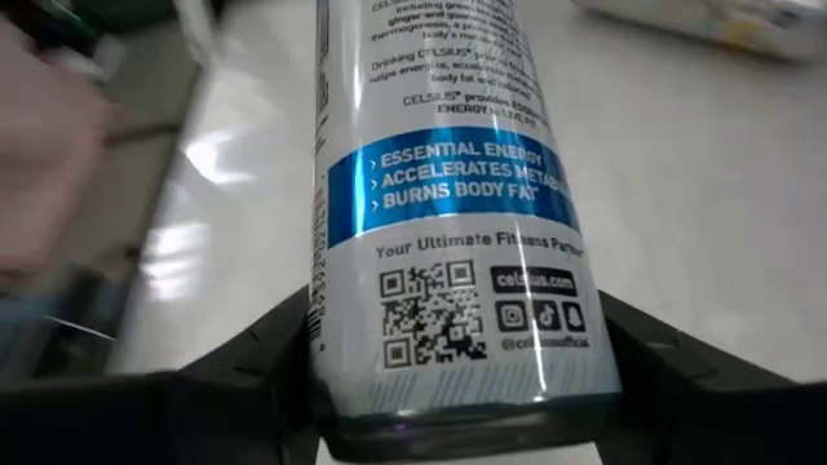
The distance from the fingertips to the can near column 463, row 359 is 50 mm.
